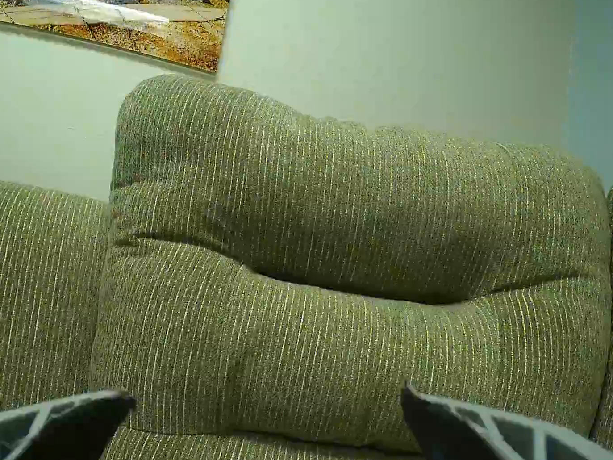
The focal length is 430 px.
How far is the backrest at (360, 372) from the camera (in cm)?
53.3
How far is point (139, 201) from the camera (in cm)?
55.2
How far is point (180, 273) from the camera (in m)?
0.516
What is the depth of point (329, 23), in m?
0.993
